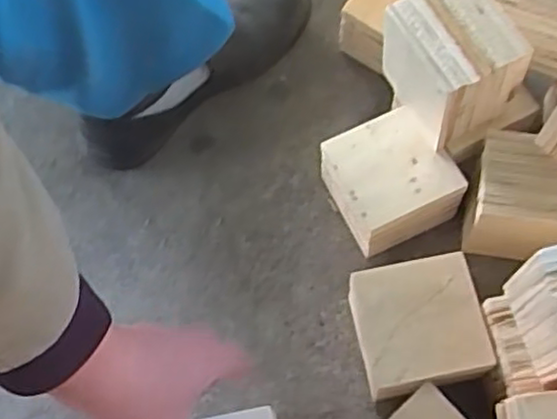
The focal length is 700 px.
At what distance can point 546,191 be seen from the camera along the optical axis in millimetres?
584

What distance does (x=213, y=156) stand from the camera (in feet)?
2.34

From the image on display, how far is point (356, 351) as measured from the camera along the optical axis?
2.070 ft

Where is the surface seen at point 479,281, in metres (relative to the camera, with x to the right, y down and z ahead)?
(0.188, 0.067, 0.656)

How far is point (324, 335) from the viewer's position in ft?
2.10

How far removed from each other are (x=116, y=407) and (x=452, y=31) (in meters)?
0.38

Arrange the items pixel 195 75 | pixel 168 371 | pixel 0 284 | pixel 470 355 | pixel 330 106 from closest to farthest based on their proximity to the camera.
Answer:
pixel 0 284
pixel 168 371
pixel 470 355
pixel 195 75
pixel 330 106

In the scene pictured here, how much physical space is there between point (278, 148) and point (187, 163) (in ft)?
0.30

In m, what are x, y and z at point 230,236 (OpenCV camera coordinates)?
(-0.046, 0.026, 0.682)

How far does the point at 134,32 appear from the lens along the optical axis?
0.53m

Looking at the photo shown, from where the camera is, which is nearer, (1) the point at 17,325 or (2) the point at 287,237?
(1) the point at 17,325

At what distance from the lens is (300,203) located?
27.27 inches

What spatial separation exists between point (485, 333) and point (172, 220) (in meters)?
0.31

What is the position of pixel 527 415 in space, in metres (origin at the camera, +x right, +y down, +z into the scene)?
(0.162, 0.134, 0.459)

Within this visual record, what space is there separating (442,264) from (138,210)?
0.967 ft

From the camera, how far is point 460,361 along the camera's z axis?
545 millimetres

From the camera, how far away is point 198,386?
0.48m

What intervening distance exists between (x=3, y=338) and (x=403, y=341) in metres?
0.31

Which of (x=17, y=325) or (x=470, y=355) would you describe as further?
(x=470, y=355)

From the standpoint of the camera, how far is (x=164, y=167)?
710 mm

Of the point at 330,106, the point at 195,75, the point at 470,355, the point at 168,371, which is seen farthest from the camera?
the point at 330,106

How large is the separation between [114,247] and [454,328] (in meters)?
0.32

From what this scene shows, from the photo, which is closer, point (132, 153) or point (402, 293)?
point (402, 293)
